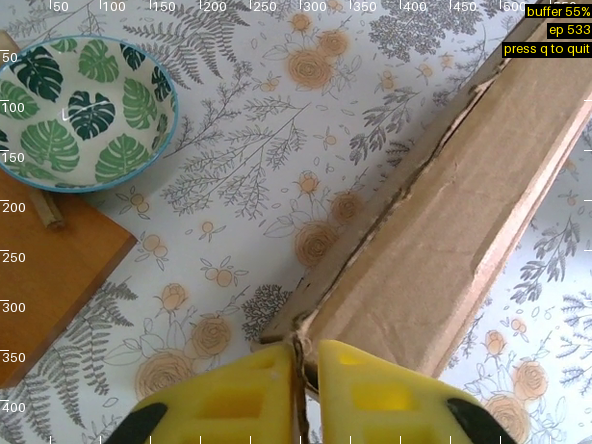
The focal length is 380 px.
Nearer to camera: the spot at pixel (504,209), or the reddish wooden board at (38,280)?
the spot at pixel (504,209)
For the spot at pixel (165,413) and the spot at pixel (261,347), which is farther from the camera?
the spot at pixel (261,347)
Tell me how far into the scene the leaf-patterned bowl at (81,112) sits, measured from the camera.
29.5 cm
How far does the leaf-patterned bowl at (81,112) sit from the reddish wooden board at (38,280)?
13.4 cm
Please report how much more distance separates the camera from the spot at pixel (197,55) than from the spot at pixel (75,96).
5.2 cm
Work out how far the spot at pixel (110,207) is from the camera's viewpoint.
28.8 cm
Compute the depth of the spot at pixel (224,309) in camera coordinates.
27.7 cm
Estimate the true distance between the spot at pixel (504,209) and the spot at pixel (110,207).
26.6 cm
